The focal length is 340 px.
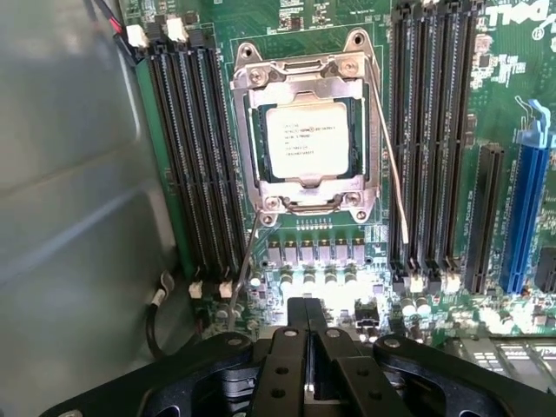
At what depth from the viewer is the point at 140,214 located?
0.195 meters

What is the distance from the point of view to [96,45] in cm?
16.0

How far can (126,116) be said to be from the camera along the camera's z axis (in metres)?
0.182

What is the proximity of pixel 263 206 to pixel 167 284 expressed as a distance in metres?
0.080

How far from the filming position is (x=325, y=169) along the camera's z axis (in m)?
0.189

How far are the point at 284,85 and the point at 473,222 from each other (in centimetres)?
13.4

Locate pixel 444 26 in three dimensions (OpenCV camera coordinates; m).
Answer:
(0.078, -0.087, 0.159)

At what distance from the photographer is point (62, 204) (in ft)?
0.441

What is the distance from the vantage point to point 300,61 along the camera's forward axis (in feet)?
0.564

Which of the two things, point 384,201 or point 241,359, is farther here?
point 384,201

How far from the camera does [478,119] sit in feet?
0.582

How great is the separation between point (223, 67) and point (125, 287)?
0.416 ft

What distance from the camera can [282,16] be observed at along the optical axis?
0.553 feet

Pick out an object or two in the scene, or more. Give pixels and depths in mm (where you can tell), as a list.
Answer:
- cpu (306, 140): 183 mm
- socket (300, 87): 174 mm
- thin wire lever (396, 179)

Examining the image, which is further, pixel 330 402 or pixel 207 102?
pixel 207 102

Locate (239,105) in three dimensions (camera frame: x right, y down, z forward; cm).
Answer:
(-2.1, -5.8, 18.6)

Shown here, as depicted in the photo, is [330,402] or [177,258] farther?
[177,258]

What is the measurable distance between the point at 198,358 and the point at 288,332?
0.030 meters
